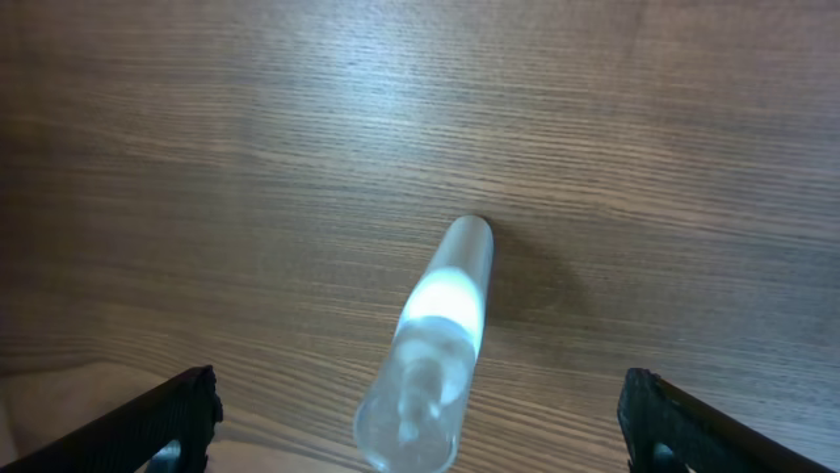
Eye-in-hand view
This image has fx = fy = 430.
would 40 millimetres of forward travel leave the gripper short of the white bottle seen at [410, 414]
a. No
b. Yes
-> a
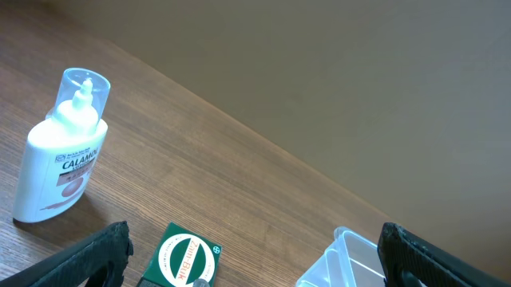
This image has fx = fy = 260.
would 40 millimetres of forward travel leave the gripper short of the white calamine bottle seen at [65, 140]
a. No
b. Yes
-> b
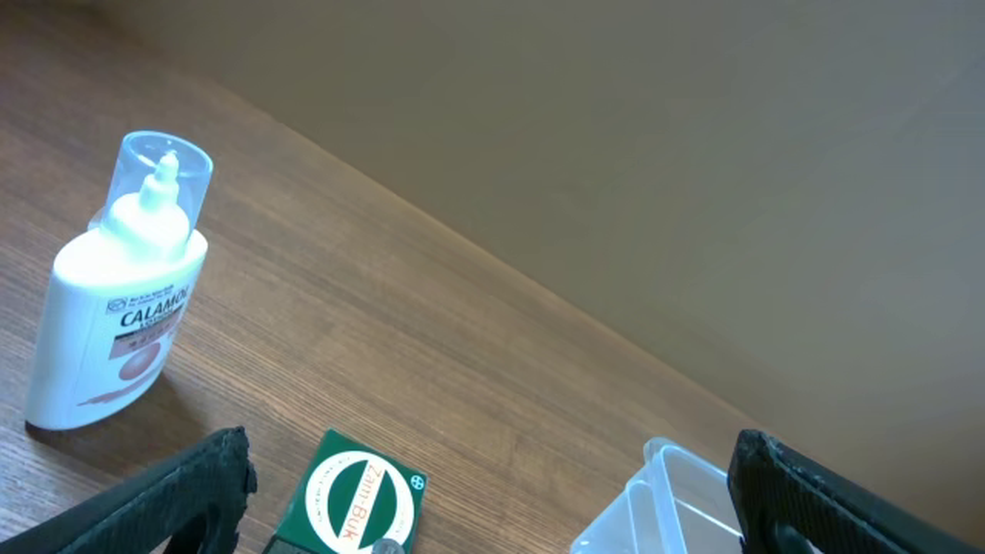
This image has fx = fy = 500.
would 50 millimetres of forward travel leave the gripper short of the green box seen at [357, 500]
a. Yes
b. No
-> a
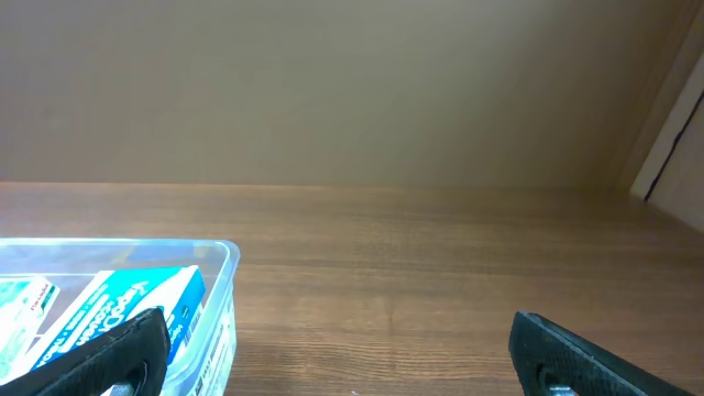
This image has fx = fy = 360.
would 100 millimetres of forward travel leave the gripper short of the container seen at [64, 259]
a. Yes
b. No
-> a
